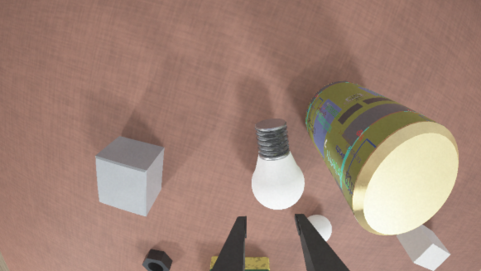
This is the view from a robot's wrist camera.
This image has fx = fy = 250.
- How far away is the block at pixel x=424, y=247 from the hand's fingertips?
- Around 0.217m.
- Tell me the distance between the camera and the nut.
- Around 0.257m.
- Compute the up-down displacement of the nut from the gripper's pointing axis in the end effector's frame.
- 0.129m down.
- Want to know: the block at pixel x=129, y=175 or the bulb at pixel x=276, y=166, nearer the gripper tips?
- The bulb.
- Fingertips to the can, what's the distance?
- Around 0.081m.
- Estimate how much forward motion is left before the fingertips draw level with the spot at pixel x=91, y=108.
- Around 0.086m.
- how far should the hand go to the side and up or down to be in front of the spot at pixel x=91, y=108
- 0.169m to the left, 0.053m up.
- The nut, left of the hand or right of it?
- Left.
